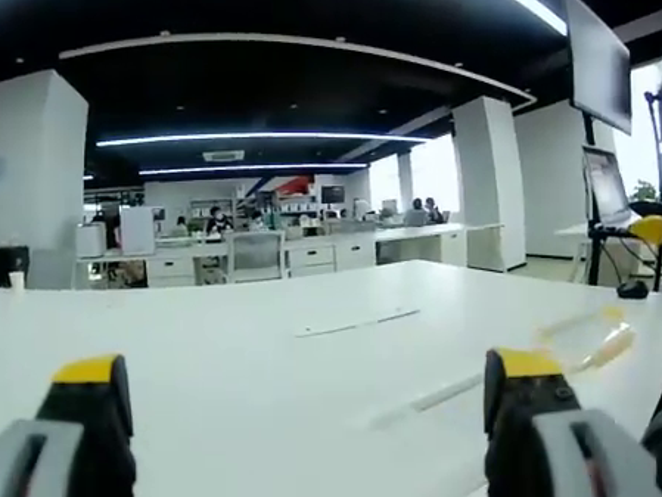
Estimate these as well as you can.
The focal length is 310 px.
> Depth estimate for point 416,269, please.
approximately 1.212m
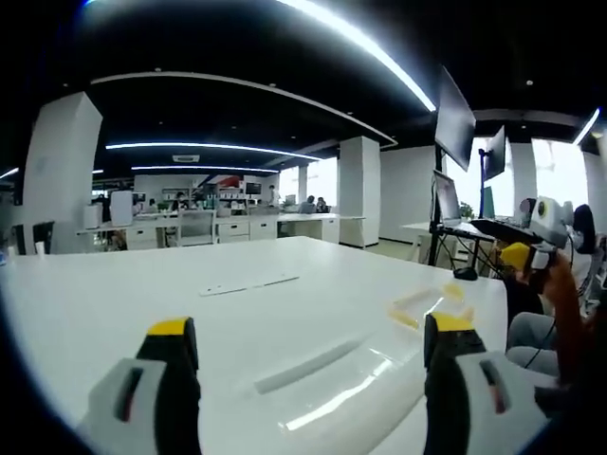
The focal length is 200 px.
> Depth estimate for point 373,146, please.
approximately 4.465m
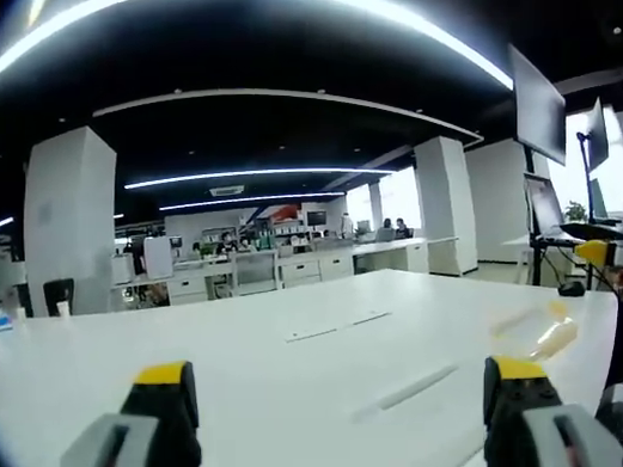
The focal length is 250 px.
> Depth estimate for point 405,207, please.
approximately 5.770m
